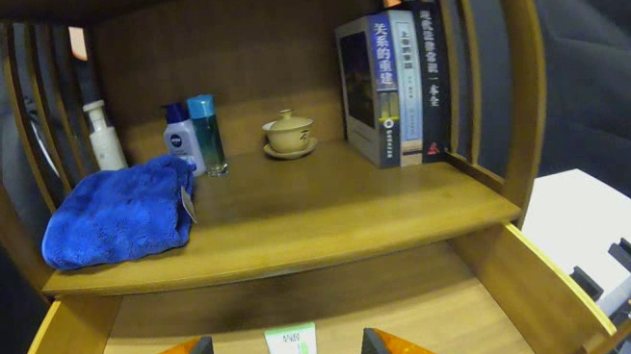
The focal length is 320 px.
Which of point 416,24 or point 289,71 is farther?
point 289,71

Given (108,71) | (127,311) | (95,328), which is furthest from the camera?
(108,71)

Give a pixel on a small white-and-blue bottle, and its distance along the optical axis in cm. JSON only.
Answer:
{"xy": [182, 137], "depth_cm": 49.2}

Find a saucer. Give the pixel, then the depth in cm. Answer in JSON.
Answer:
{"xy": [291, 155], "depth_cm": 54.9}

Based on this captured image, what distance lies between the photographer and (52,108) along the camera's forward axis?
34.1cm

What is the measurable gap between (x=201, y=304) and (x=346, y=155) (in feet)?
1.19

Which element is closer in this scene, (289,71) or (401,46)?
(401,46)

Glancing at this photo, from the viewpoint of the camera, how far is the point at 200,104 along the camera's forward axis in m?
0.47

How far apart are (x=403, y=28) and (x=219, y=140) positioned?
1.161ft

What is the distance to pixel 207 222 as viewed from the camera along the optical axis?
1.181 ft

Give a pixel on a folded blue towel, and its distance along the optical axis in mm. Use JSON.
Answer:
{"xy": [120, 214], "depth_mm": 281}

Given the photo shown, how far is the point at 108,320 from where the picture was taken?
32.5cm

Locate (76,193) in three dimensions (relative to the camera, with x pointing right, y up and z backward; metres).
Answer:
(-0.306, -0.015, -0.323)

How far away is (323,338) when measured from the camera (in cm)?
30.8

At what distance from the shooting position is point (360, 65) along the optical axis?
1.518 feet

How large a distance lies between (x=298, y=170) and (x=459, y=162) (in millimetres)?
248

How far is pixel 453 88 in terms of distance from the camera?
41.1cm

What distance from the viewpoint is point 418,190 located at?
1.278ft

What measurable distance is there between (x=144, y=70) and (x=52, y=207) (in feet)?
1.16

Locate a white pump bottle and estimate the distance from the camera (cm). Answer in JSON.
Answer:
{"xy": [105, 137], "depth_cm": 43.5}

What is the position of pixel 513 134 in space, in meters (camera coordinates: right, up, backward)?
(0.222, 0.062, -0.301)

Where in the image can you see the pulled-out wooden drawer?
[551, 293]
